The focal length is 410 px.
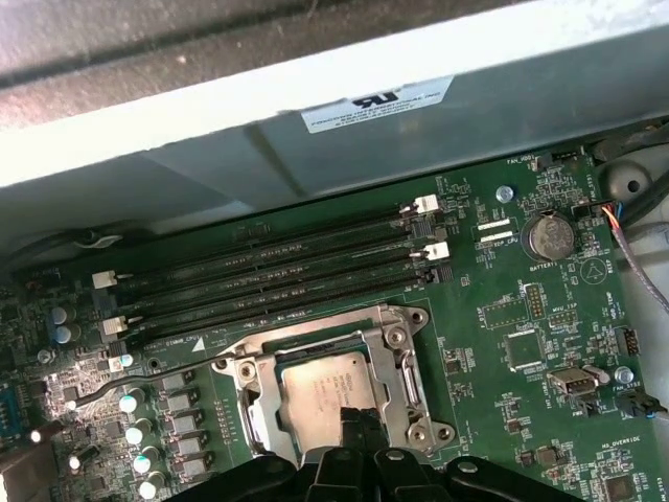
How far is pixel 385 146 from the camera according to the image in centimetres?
12.6

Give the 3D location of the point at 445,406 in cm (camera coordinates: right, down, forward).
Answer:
(5.2, 7.0, 19.3)

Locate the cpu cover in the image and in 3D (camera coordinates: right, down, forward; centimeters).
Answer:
(404, 350), at (3.1, 4.3, 18.8)

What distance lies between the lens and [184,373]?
0.626 feet

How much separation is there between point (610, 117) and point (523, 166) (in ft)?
0.128

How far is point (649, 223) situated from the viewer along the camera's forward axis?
20.7cm

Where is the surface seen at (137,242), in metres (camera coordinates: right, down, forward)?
(-0.093, -0.006, 0.195)

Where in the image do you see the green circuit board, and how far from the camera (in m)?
(545,344), 0.192 m

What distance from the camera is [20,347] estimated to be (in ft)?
0.644

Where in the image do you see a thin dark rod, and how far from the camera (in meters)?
(157, 378), 0.189 meters

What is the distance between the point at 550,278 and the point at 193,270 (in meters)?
0.166

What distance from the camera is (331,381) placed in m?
0.185

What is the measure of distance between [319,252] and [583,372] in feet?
0.429

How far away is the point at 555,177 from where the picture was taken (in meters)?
0.191

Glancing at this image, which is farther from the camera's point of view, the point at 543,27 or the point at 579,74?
the point at 579,74

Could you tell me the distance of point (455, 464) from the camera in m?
0.106

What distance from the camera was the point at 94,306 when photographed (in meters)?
0.194

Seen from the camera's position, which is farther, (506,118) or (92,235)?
(92,235)

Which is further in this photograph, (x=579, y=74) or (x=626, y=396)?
(x=626, y=396)
